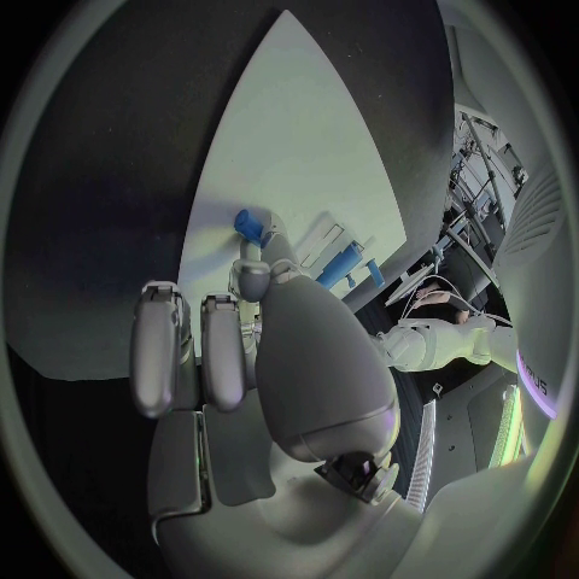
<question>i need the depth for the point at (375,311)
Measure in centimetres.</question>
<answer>about 185 centimetres</answer>
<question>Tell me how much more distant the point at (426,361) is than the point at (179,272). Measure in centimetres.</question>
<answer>about 19 centimetres</answer>
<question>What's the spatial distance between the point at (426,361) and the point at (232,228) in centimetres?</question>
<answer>about 49 centimetres</answer>
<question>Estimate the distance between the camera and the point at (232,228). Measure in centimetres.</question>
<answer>about 11 centimetres</answer>
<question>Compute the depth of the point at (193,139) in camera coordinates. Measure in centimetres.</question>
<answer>about 6 centimetres</answer>
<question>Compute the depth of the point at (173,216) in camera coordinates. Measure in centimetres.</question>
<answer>about 9 centimetres</answer>
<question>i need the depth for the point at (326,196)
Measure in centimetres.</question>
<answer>about 13 centimetres</answer>
